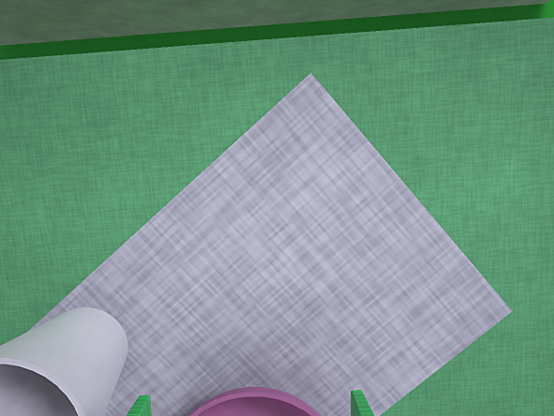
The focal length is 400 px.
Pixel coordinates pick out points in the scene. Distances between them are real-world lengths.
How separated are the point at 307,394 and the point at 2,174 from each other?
0.824 feet

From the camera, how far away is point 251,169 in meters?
0.257

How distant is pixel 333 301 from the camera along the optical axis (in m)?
0.271

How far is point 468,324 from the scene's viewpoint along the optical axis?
276 mm

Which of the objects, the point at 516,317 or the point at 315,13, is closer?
the point at 516,317

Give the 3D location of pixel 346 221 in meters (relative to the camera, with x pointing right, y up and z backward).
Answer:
(0.045, -0.009, -0.263)

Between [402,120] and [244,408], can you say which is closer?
[402,120]

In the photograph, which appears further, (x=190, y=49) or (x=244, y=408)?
(x=244, y=408)

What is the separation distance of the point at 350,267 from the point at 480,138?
117mm

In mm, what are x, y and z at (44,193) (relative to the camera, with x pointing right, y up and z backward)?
(-150, 9, -257)

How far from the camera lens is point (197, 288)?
269 mm

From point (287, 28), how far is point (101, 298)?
955mm

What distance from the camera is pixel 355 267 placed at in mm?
268

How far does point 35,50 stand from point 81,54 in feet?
3.295

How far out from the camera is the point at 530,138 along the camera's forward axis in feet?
0.845

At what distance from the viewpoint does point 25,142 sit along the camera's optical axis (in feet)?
0.828

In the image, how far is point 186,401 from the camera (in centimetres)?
28.1

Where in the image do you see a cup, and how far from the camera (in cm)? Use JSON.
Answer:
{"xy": [61, 356], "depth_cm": 19.9}
